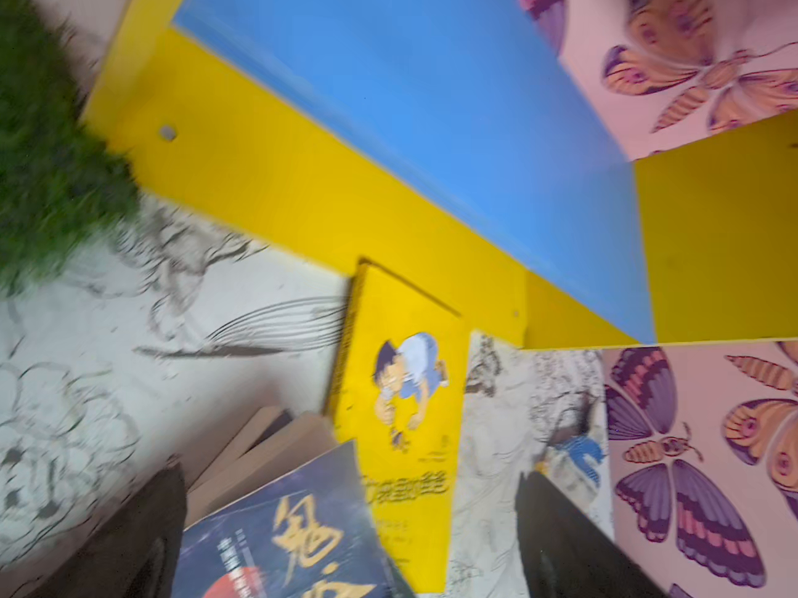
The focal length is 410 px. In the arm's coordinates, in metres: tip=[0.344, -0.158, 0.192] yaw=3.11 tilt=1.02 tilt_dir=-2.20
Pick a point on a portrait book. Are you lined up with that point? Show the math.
Portrait book: at (293, 569)
Going straight down, the gripper lands at: (115, 448)
Offset right in the image ≈ 0.081 m
Offset up in the image ≈ -0.057 m
Image right, in the arm's axes = (cos(yaw), sin(yaw)) = (cos(3.11), sin(3.11)) = (-1.000, 0.032)
Image up, in the arm's axes = (-sin(yaw), cos(yaw)) = (-0.032, -1.000)
Move = offset right × image right + offset up × image up = 0.081 × (-1.000, 0.032) + (-0.057) × (-0.032, -1.000) = (-0.079, 0.060) m
Target = tip + move = (0.344, -0.158) + (-0.079, 0.060) = (0.265, -0.098) m
Distance to move = √((-0.079)² + 0.060²) = 0.099 m
Lined up (within 0.02 m)? 0.099 ≥ 0.02, so no
